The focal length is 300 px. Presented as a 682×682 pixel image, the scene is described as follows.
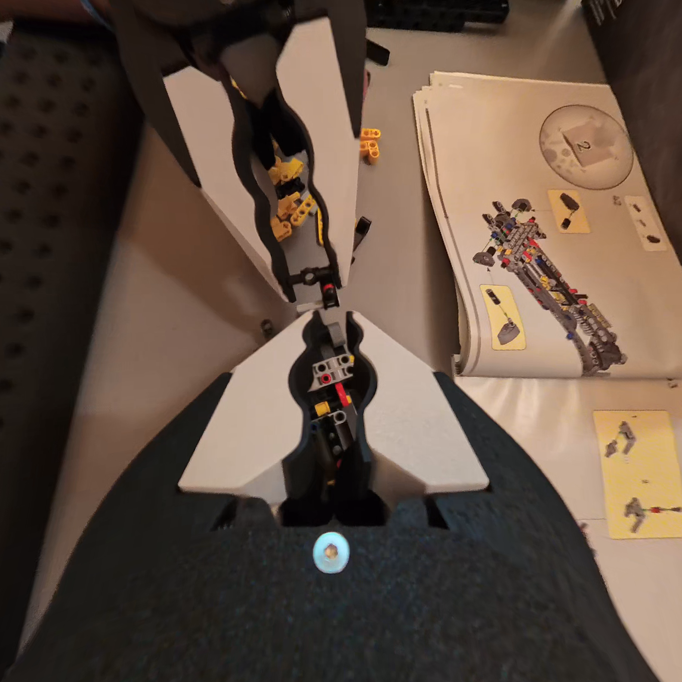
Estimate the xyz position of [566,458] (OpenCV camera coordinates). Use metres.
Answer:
(0.154, 0.081, 0.208)

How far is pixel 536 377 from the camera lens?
218 millimetres

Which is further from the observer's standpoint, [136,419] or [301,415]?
[136,419]

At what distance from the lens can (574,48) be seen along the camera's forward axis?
0.949ft

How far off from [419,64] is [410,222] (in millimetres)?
155

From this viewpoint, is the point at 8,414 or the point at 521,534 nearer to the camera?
the point at 521,534

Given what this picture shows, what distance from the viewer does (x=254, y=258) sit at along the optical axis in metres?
0.148

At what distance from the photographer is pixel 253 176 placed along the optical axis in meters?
0.144

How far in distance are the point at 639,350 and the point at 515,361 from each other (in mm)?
95

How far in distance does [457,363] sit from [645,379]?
0.470 ft

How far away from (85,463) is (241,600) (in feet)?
0.681

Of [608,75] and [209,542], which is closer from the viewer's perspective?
[209,542]

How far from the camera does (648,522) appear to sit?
20.4cm

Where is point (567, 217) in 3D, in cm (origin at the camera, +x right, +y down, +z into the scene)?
(18.2, -10.0, 24.7)

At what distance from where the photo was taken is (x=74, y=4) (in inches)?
8.10

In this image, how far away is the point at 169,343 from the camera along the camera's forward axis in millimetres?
205

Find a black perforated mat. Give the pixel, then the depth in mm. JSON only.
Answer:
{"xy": [36, 219], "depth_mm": 192}

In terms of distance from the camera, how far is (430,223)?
0.791ft
